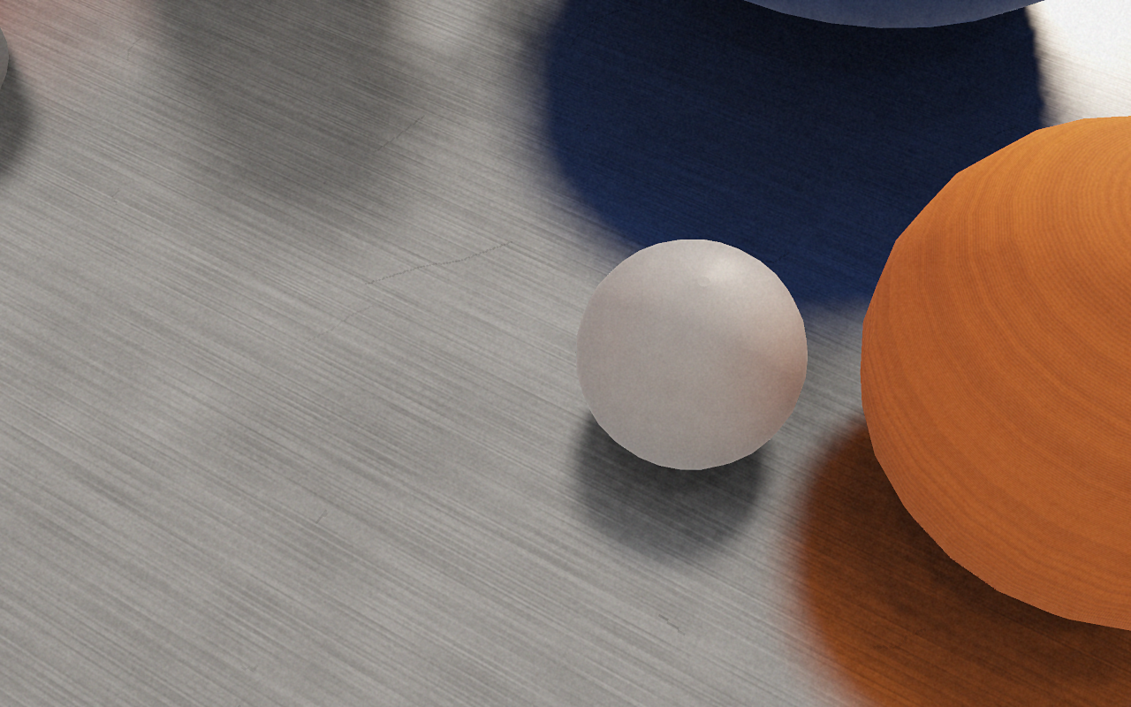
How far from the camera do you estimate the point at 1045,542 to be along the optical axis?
0.159 metres

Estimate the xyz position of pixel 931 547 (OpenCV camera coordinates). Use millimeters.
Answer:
(64, 34, 205)

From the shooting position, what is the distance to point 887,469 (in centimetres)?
18.5

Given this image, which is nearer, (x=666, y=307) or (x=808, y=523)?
(x=666, y=307)

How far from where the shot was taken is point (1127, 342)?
0.485 ft

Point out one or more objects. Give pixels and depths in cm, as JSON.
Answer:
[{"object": "ball", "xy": [691, 353], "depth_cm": 18.3}]

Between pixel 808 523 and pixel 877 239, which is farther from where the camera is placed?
pixel 877 239

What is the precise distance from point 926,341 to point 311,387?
0.114 meters

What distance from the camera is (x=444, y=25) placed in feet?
0.929

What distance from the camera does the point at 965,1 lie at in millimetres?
239

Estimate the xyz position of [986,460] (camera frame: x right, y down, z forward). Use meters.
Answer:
(0.057, 0.015, 0.160)

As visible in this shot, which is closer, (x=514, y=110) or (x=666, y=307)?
(x=666, y=307)

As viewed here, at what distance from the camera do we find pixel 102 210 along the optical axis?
9.69 inches

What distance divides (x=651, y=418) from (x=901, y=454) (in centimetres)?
3.9

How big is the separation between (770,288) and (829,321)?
1.81 inches

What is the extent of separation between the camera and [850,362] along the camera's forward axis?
227 millimetres

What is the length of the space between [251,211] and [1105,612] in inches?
6.97

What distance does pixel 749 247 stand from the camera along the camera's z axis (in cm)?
24.4
